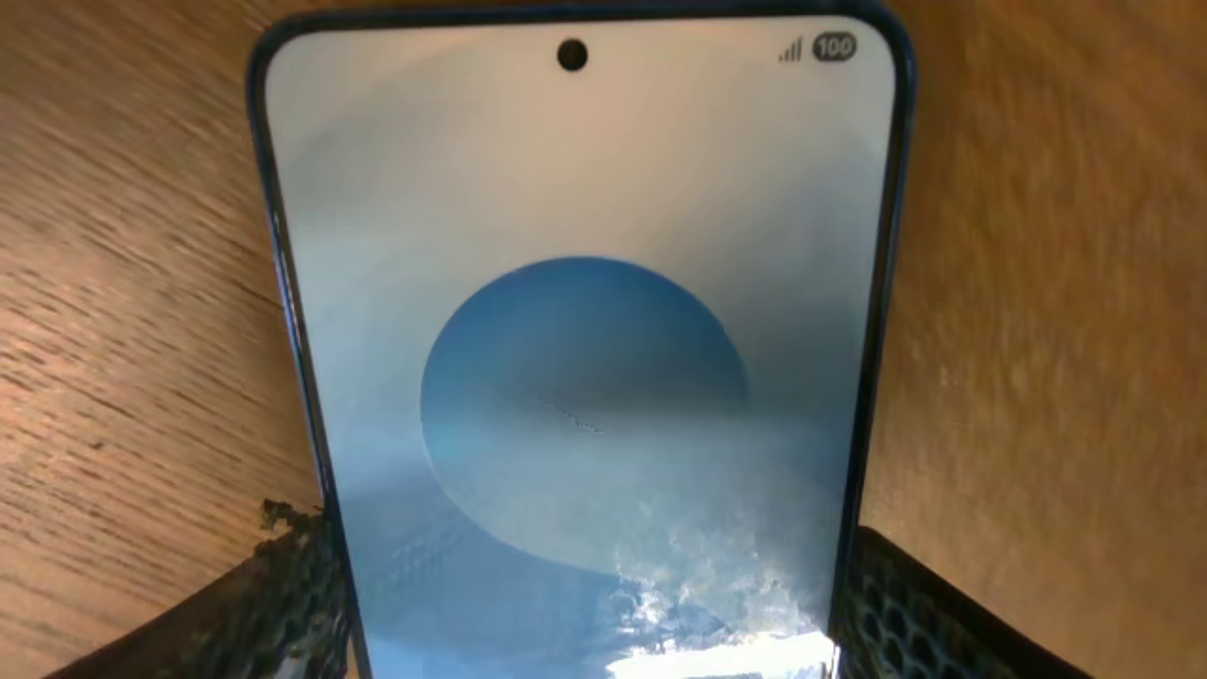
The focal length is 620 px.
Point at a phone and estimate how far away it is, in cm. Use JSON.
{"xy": [585, 185], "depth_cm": 7.2}
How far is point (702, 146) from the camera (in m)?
0.07
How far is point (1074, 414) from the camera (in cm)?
9.6
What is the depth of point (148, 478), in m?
0.10
